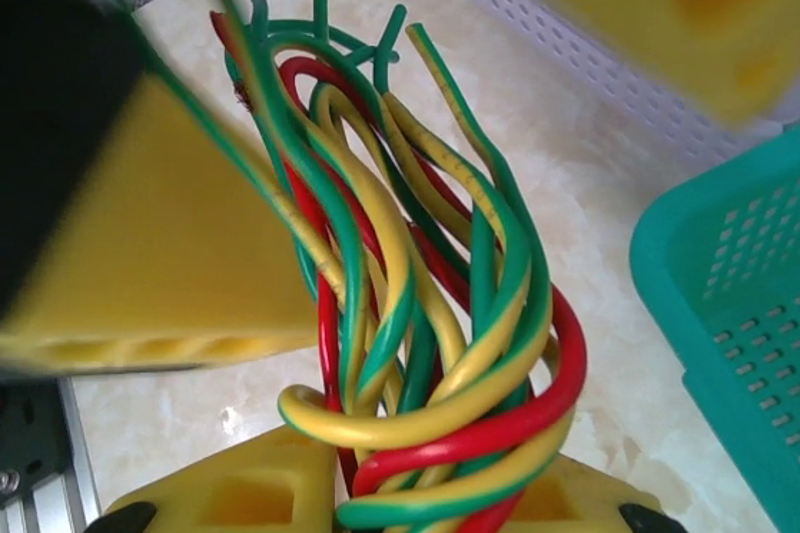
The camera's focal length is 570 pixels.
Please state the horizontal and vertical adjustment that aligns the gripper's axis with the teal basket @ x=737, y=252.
16.1 cm right and 4.9 cm down

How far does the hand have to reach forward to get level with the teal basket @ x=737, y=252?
15.7 cm

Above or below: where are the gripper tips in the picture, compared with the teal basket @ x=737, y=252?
below

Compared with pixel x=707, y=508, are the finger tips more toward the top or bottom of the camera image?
top

